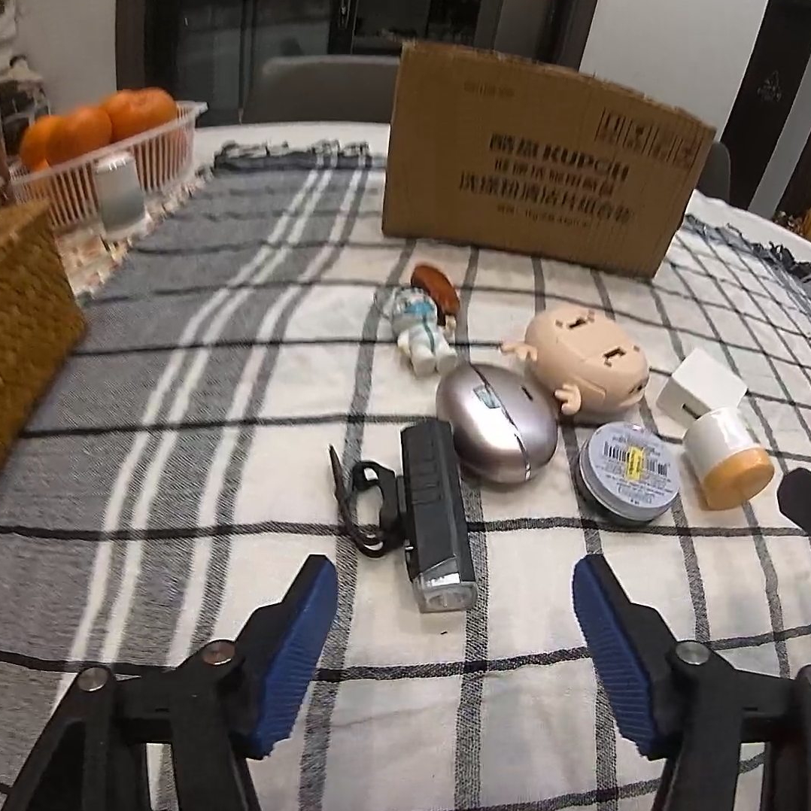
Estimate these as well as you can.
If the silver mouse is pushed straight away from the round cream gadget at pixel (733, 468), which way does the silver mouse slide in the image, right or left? left
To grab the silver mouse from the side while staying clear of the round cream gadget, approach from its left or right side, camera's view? left
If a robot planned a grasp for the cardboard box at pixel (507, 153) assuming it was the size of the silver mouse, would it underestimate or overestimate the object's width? underestimate
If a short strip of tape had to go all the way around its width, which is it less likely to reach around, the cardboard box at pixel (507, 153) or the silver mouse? the cardboard box
